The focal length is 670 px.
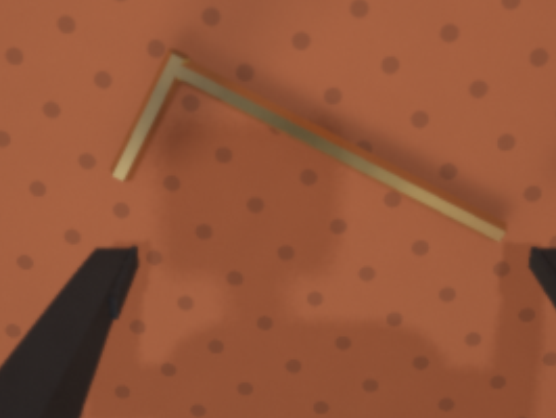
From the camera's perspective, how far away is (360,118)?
14.5 centimetres

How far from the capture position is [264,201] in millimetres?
154

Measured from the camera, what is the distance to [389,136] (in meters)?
0.146

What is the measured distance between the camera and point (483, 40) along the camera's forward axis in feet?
0.447

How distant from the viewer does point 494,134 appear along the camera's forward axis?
0.145 metres

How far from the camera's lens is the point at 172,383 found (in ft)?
0.580

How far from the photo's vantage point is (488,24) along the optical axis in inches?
5.31

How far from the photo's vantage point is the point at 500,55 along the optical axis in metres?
0.137
